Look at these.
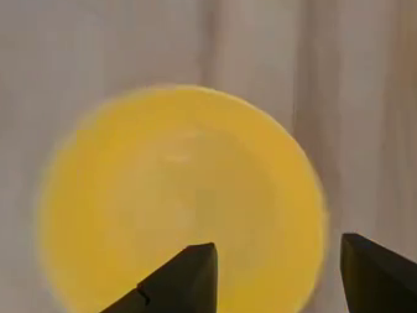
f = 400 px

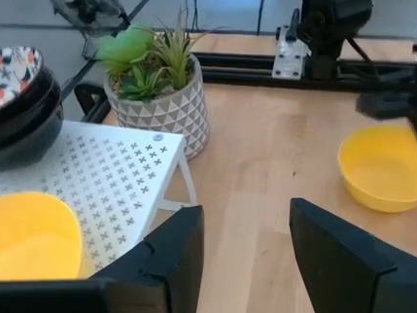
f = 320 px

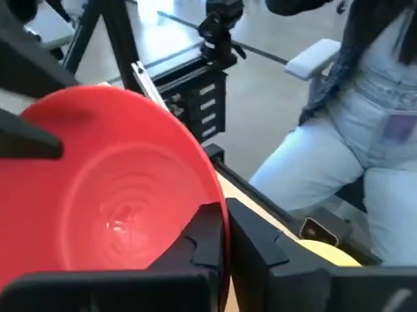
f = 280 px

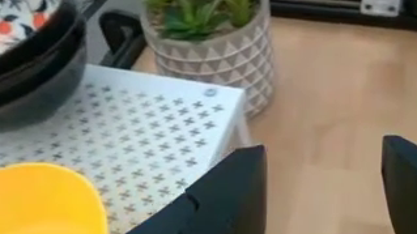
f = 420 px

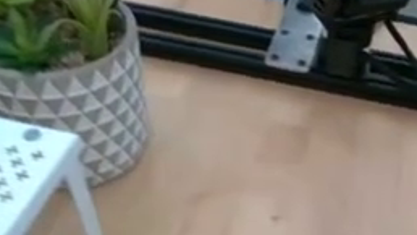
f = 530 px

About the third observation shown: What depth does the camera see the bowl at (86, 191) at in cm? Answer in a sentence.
The bowl at (86, 191) sits 14.6 centimetres from the camera.
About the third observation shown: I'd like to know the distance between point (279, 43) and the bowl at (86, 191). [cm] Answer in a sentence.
The direct distance between point (279, 43) and the bowl at (86, 191) works out to 245.1 centimetres.
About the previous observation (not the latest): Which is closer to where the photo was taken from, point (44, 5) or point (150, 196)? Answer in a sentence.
Of point (44, 5) and point (150, 196), the shallower in depth is point (150, 196).
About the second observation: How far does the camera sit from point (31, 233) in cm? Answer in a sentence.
From the lens, point (31, 233) is about 25.0 centimetres away.
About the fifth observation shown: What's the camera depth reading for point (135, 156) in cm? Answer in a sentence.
The estimated depth of point (135, 156) from the camera is 49.2 centimetres.
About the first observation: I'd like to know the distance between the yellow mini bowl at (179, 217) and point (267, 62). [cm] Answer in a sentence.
Point (267, 62) lies at a distance from the yellow mini bowl at (179, 217) of about 8.9 centimetres.
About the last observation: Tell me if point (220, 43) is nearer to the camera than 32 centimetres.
no
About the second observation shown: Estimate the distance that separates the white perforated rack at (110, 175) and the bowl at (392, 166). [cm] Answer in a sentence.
The distance from the white perforated rack at (110, 175) to the bowl at (392, 166) is 36.3 centimetres.
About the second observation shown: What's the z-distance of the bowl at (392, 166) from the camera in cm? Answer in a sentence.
The bowl at (392, 166) lies at roughly 42.0 centimetres from the camera.
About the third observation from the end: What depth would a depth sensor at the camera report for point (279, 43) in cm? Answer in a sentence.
The z-distance from the camera to point (279, 43) is 232.2 centimetres.
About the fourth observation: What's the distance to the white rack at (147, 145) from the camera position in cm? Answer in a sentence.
The distance from the camera to the white rack at (147, 145) is 30.9 centimetres.
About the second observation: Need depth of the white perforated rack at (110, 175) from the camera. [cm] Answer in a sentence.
From the lens, the white perforated rack at (110, 175) is about 29.7 centimetres away.
